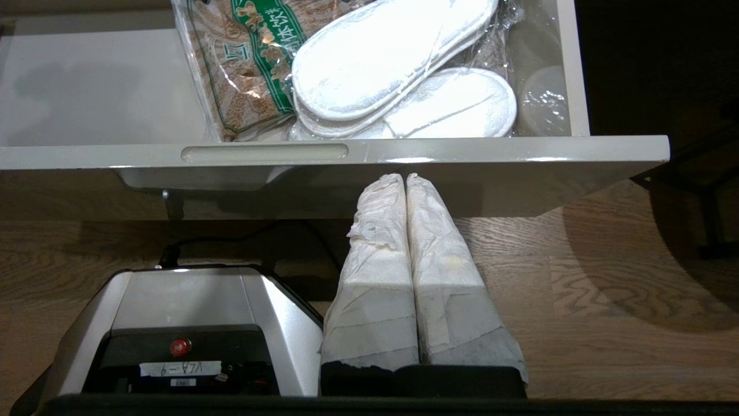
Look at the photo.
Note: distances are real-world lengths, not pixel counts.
distance from the point at (460, 199) to the point at (562, 191) is roughly 85 mm
The point at (279, 116) appears at a camera distance of 470 mm.
From the viewpoint of this photo, the point at (0, 266) is 891 mm away.
